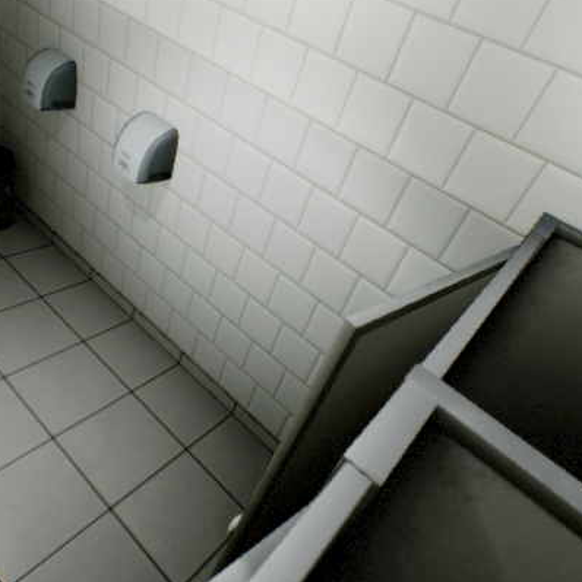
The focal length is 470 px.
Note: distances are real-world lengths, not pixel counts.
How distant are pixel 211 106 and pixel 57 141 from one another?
1524 mm

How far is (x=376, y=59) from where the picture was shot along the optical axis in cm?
172

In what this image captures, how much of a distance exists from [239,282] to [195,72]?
1.09m

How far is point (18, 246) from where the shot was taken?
347 cm

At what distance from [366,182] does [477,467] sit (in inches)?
56.2

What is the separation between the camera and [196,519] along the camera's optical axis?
2.40 meters

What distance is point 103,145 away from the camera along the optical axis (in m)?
2.86

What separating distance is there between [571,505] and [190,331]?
2556 millimetres

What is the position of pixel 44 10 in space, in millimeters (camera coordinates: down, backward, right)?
(-1738, -2760, -1529)

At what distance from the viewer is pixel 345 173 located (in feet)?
6.42

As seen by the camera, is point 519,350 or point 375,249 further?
point 375,249

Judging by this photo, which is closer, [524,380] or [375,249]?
[524,380]

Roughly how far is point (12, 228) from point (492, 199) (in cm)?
350

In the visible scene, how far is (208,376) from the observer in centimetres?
300

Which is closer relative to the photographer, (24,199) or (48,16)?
(48,16)

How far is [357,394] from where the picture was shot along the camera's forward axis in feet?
3.57

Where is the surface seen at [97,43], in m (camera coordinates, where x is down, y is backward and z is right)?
(-1.43, -2.58, -1.12)

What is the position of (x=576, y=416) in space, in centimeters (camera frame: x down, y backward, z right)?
(42, -166, 97)

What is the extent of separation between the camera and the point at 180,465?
2.59m

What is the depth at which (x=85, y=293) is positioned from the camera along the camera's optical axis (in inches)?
131

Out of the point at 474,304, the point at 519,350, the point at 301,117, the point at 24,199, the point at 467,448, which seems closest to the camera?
the point at 467,448

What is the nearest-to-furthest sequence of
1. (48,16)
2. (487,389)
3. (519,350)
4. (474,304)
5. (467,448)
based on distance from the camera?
1. (467,448)
2. (474,304)
3. (519,350)
4. (487,389)
5. (48,16)

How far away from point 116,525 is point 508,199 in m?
2.23
